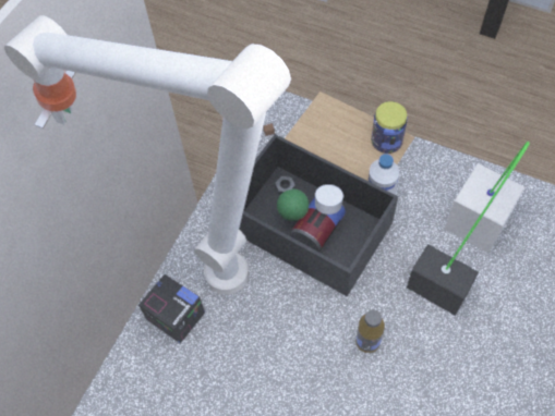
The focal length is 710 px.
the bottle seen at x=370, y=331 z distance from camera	1.31 metres
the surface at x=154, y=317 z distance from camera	1.37 metres
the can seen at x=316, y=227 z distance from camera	1.45 metres
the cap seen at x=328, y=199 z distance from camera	1.44 metres
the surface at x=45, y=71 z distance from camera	1.12 metres
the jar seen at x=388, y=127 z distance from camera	1.54 metres
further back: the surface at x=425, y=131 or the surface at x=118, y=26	the surface at x=425, y=131
